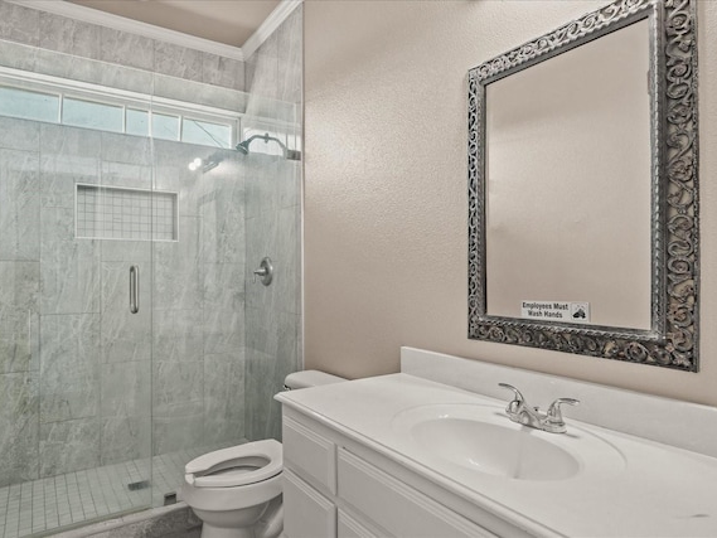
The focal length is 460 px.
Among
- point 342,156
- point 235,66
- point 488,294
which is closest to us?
point 488,294

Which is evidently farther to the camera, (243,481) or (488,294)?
(243,481)

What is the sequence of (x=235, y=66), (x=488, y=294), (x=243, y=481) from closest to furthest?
(x=488, y=294)
(x=243, y=481)
(x=235, y=66)

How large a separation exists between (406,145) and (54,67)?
1.70 metres

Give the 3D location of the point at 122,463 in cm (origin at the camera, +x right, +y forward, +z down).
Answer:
(-113, 217, 93)

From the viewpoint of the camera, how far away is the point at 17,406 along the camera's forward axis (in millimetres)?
2070

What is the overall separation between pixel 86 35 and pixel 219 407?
2275mm

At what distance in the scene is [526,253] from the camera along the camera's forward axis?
49.5 inches

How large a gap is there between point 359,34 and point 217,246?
4.07ft

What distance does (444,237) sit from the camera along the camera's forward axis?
4.96ft

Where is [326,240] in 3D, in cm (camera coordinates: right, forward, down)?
(-15, 218, -14)

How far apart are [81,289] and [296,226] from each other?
1078 mm

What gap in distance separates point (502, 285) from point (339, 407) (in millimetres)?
565

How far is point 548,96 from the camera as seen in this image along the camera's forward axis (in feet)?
3.94

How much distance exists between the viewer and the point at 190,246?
234 cm

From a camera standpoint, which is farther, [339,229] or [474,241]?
[339,229]

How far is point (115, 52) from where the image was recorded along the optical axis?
273 centimetres

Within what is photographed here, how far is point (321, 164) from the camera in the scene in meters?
2.22

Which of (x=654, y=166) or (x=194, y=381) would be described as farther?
(x=194, y=381)

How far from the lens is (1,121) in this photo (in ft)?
6.47

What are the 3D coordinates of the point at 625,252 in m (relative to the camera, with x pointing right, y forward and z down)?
(0.59, 1.04, -0.04)

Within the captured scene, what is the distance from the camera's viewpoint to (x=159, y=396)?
226 cm

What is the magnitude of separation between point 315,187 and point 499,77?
3.75 feet
